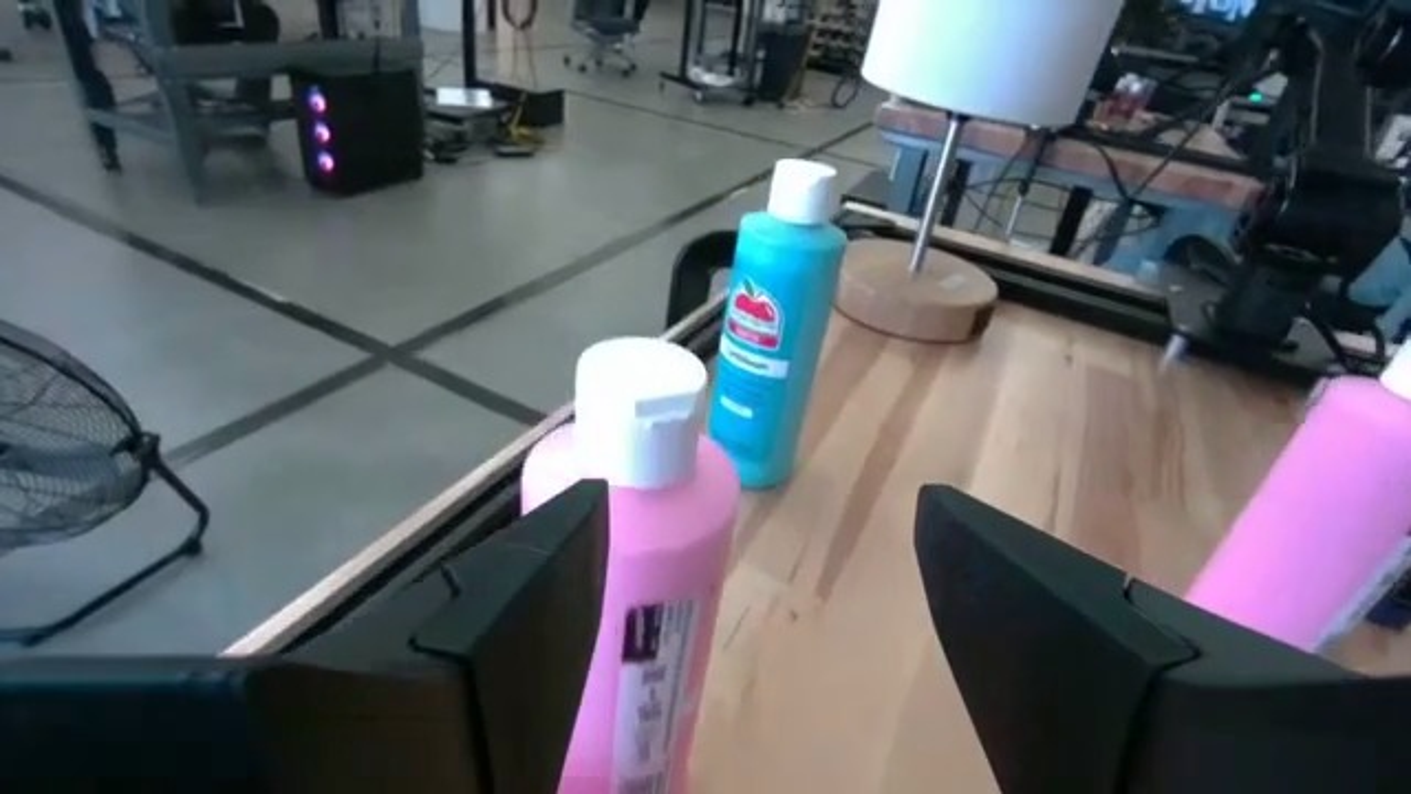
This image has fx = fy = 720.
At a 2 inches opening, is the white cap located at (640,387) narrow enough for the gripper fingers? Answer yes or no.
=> yes
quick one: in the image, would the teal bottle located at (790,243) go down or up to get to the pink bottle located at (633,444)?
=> down
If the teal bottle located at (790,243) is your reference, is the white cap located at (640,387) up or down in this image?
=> down
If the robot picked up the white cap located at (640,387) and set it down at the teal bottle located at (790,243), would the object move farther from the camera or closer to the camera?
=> farther
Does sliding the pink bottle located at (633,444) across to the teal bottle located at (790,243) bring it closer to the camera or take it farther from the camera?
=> farther
